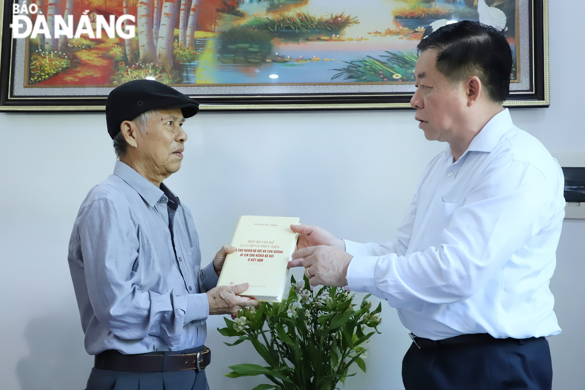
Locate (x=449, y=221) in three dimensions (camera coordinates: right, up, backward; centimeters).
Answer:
(44, -7, -121)

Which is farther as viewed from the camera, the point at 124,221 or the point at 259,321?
the point at 259,321

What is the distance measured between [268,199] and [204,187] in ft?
1.02

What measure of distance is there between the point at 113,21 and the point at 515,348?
2.16 m

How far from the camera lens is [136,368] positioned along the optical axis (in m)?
1.22

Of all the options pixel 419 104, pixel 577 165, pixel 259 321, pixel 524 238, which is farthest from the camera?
pixel 577 165

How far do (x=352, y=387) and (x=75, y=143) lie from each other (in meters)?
1.76

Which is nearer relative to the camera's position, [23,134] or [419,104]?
[419,104]

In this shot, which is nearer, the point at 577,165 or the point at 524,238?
the point at 524,238

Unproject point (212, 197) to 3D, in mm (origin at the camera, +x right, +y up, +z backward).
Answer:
(-382, -11, -2098)

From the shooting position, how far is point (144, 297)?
119 cm

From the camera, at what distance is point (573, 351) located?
1.97 m

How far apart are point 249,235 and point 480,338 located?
2.47 ft

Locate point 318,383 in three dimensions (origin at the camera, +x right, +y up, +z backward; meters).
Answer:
(0.09, -0.70, -1.62)

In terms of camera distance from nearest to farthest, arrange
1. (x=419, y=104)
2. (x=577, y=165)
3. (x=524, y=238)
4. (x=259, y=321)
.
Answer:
(x=524, y=238), (x=419, y=104), (x=259, y=321), (x=577, y=165)

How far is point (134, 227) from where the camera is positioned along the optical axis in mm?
1252

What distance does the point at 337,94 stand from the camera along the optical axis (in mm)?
2051

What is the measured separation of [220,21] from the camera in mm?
2100

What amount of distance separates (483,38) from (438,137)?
301 mm

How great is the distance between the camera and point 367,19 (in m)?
2.06

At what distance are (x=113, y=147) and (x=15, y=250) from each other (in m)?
0.69

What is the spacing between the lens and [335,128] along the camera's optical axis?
2.07 metres

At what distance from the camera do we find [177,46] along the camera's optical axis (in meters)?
2.11
